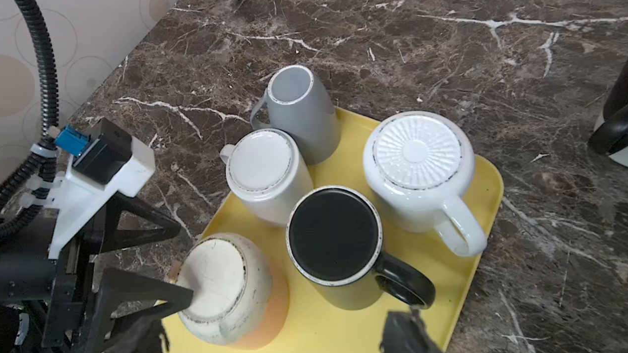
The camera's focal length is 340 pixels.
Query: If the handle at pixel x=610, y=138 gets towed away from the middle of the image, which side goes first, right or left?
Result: Right
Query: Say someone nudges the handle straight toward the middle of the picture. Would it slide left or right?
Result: Left
